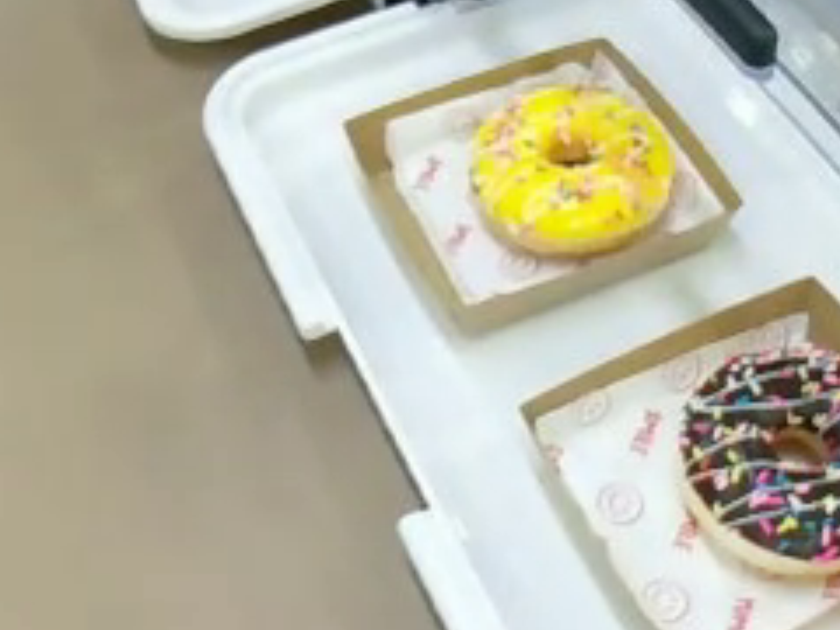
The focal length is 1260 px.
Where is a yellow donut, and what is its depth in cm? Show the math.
Pixel: (568, 166)
Edges: (474, 173), (670, 173)
Apparent span = 670 - 474 = 196 px
Actual span ≈ 8.8 cm
Distance = focal length × actual span / apparent span = 1260 × 8.8 / 196 = 56.6 cm
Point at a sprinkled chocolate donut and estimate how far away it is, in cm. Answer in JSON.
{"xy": [803, 453], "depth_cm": 45.9}
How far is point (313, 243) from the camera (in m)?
0.57
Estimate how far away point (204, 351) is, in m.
0.55
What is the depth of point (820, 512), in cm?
44.5
